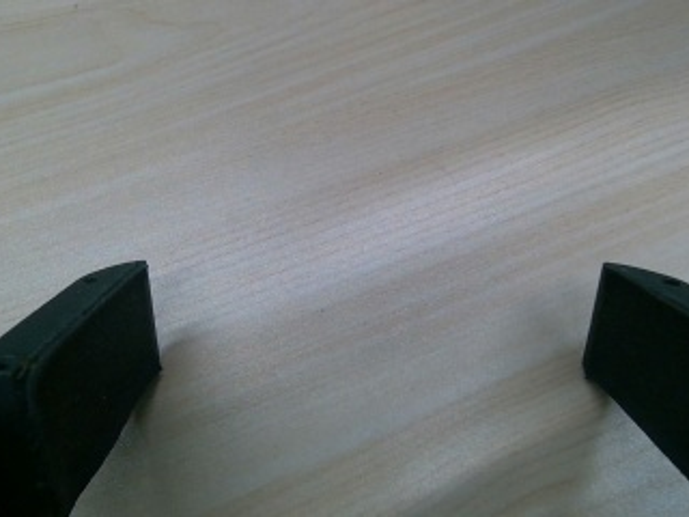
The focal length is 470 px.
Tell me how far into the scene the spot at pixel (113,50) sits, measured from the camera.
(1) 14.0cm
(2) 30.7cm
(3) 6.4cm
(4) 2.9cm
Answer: 1
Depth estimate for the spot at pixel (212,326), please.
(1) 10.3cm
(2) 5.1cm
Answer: 1
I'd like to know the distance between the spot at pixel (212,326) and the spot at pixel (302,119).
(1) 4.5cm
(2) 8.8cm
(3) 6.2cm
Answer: 3
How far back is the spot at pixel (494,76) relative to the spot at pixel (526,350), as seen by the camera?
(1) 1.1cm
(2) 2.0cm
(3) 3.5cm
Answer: 3
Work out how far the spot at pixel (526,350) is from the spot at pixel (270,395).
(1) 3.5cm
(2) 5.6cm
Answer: 2
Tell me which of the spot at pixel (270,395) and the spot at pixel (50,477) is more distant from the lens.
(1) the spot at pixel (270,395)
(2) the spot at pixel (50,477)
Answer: 1
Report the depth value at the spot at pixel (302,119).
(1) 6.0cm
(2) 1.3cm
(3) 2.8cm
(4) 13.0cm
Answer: 4
